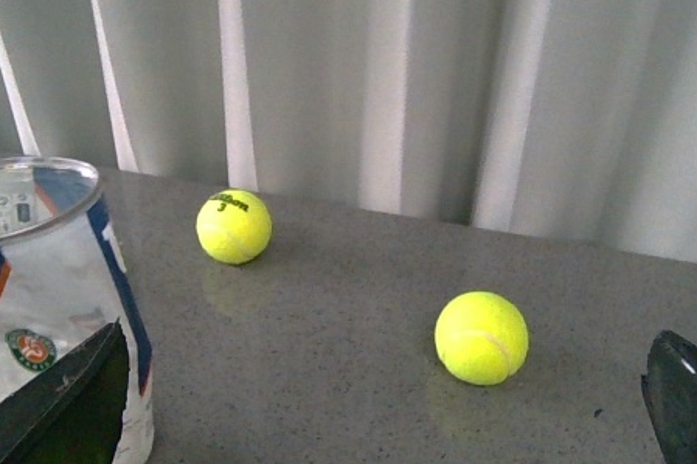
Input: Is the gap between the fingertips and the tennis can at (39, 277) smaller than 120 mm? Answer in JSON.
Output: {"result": false}
